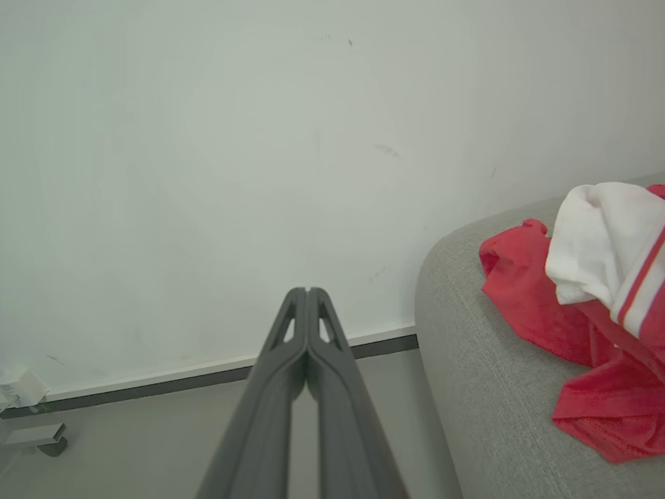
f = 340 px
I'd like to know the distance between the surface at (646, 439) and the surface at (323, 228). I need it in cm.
50.8 cm
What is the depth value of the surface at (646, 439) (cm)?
17.9 cm
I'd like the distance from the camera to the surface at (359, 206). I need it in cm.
60.9 cm
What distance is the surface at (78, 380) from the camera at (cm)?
80.1 cm
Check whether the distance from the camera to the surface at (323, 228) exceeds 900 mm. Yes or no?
no
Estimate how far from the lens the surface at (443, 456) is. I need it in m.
0.524 m
